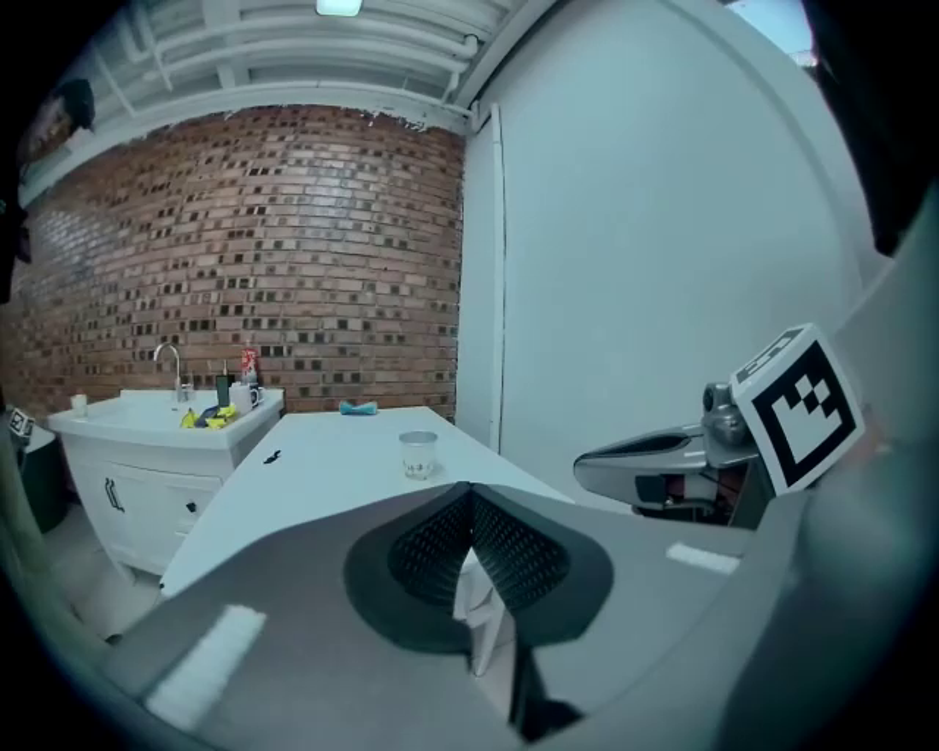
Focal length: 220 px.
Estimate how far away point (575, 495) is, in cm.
52.0
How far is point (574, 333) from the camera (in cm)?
53.6
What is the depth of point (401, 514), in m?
0.071
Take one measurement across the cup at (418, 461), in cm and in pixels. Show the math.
Actual span ≈ 9.0 cm
Edge pixels: (418, 431), (418, 478)
Span in the image = 478 - 431 = 47 px
